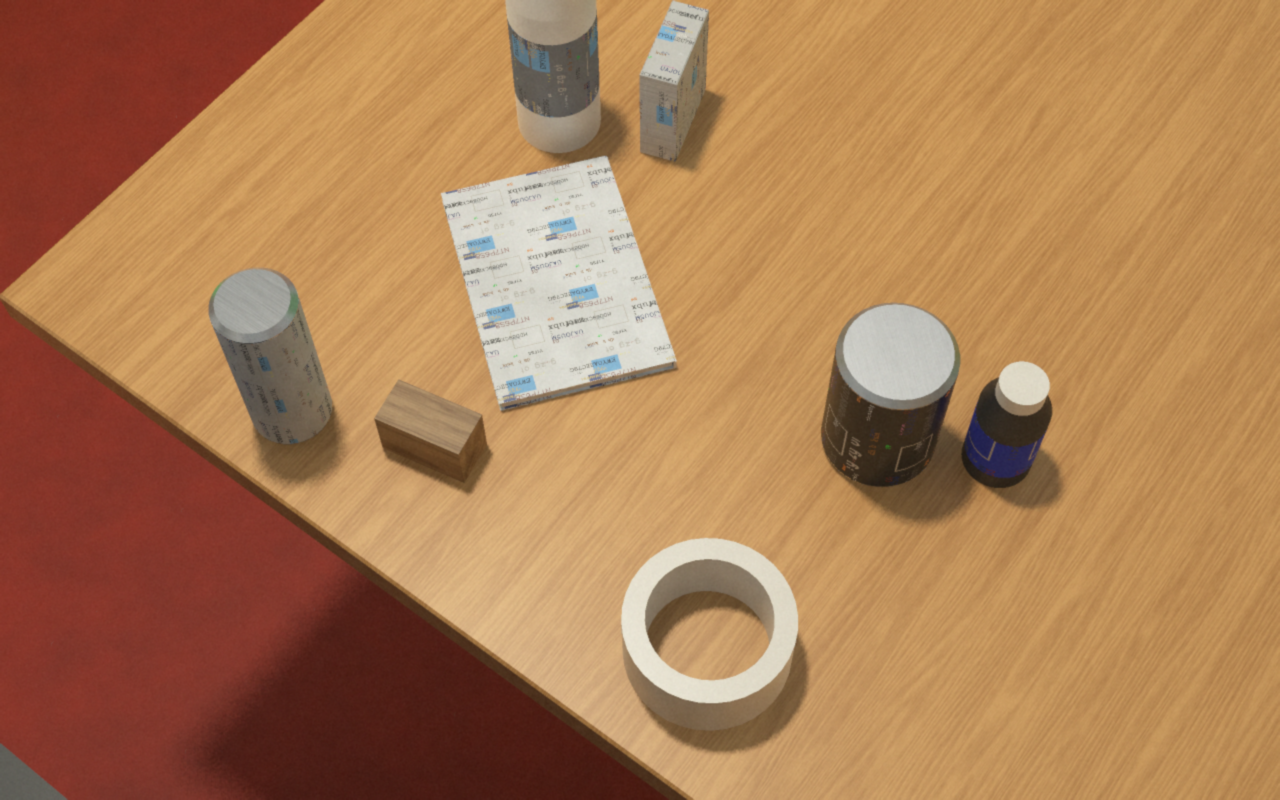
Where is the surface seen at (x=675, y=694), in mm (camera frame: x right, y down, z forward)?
(20, 168, 990)

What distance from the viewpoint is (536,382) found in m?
1.14

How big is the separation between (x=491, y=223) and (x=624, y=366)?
14.7 centimetres

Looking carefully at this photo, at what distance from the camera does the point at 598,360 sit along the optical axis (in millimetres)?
1143

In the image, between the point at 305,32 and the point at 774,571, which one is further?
the point at 305,32

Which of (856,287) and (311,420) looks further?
(856,287)

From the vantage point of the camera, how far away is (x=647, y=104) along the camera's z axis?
1.19 metres

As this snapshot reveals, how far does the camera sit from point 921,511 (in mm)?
1099

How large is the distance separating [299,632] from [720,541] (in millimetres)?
880

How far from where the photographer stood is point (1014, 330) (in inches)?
45.86

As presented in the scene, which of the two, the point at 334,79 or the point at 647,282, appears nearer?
the point at 647,282

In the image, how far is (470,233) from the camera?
119.3 cm

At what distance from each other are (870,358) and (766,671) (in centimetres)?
19.4

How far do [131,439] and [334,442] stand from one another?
870 millimetres

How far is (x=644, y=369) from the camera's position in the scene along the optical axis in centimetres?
114.6

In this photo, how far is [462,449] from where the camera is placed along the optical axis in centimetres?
107.9

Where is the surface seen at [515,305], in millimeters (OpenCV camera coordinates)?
(-84, -63, 1165)
